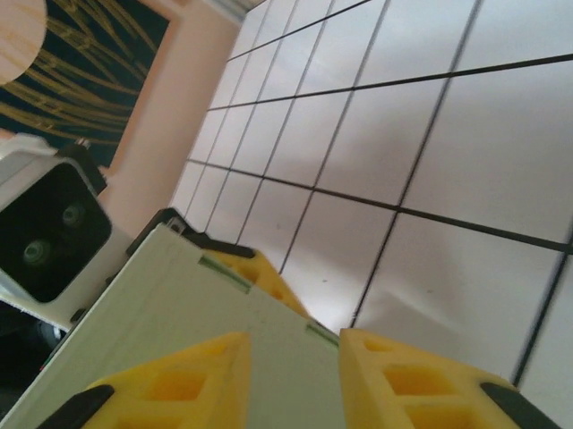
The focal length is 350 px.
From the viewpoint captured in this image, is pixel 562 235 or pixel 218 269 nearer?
pixel 218 269

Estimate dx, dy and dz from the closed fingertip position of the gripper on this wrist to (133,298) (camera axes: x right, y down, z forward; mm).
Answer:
(-47, -11, 11)

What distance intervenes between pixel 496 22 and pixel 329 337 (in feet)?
0.753

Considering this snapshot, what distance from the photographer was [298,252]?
12.37 inches

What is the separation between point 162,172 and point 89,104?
0.170 metres

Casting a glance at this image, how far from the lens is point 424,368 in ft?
0.228

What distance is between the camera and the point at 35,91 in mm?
582

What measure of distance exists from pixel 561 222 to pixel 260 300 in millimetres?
147

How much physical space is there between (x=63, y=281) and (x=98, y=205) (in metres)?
0.032

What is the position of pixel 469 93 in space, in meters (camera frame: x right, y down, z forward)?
(0.118, -0.081, 0.226)

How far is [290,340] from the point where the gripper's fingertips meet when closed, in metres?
0.032

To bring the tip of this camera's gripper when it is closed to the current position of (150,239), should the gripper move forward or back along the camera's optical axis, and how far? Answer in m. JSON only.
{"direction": "forward", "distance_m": 0.020}

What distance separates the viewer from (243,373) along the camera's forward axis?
83 mm

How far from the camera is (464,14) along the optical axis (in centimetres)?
24.9

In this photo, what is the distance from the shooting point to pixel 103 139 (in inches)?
25.35

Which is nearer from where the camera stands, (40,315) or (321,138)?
(40,315)

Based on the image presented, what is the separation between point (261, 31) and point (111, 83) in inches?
11.46

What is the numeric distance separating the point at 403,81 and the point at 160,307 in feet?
0.837

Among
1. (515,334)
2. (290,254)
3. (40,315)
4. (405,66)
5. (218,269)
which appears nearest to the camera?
(218,269)

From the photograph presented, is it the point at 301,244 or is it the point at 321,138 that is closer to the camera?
the point at 301,244

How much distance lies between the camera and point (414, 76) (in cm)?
27.0

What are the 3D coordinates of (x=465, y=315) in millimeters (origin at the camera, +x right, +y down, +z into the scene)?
(95, 51, 186)

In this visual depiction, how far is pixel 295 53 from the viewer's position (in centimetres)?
44.5

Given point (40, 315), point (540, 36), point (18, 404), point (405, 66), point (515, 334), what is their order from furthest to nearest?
point (405, 66)
point (540, 36)
point (515, 334)
point (40, 315)
point (18, 404)

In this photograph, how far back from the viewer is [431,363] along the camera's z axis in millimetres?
70

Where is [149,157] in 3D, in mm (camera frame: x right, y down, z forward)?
(-263, -117, 681)

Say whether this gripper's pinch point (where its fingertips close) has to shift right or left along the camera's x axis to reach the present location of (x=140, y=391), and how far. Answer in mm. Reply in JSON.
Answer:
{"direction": "left", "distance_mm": 28}
